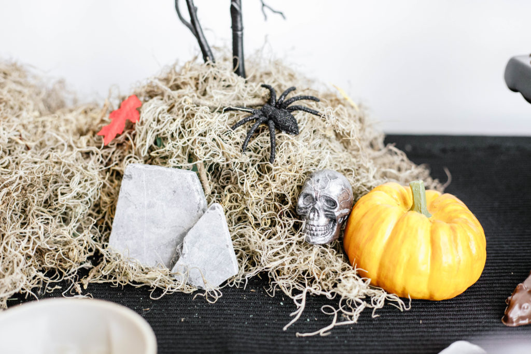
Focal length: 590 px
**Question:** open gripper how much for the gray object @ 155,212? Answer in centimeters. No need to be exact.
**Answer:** roughly 7 cm

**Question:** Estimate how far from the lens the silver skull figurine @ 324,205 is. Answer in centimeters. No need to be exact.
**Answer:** roughly 39 cm

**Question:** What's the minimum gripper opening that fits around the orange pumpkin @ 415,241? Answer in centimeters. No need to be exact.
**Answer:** roughly 9 cm

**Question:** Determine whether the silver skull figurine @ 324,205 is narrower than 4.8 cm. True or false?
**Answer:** true

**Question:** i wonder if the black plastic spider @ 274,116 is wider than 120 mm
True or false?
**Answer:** false

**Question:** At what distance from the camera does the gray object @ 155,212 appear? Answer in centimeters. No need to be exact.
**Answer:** roughly 41 cm

